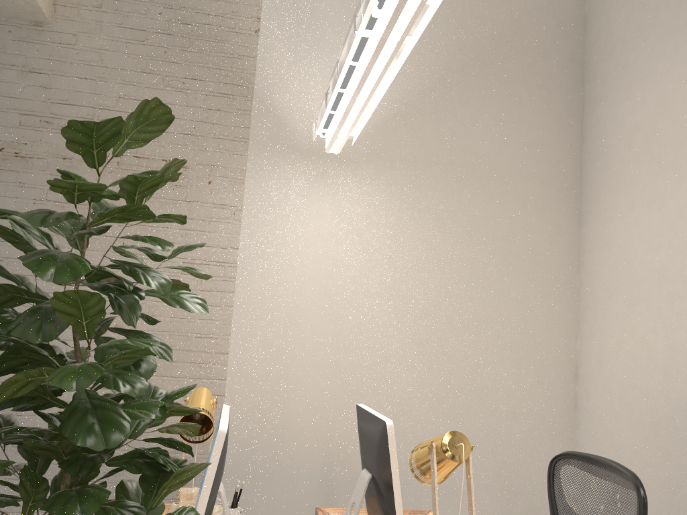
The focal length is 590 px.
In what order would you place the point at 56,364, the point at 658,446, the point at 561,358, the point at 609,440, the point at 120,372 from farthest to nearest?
the point at 561,358 > the point at 609,440 > the point at 658,446 > the point at 56,364 > the point at 120,372

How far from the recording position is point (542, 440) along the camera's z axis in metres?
3.35

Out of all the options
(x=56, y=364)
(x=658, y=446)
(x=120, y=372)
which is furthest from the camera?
(x=658, y=446)

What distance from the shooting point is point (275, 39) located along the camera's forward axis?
3326mm

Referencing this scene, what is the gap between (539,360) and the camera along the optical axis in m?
3.40

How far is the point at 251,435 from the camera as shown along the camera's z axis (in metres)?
3.07

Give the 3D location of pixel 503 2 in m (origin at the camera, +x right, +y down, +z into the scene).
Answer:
(0.97, -1.60, 3.61)

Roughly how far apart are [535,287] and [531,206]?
0.47 meters

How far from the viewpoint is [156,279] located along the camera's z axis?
89 cm

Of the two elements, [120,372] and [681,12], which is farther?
[681,12]

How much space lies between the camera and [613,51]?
337cm

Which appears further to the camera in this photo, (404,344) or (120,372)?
(404,344)

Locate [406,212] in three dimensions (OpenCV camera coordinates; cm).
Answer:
(36, -31, 335)

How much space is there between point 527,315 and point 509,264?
31 cm

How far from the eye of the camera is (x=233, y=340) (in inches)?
122

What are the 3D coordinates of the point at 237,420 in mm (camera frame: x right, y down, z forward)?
(-548, 791, 3067)

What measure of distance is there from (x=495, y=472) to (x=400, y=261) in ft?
4.19

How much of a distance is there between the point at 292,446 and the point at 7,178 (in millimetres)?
1992

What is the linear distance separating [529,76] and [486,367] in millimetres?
1762

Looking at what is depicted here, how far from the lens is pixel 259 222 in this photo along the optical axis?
320 centimetres

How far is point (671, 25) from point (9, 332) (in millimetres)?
3204

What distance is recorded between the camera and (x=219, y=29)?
3277 millimetres
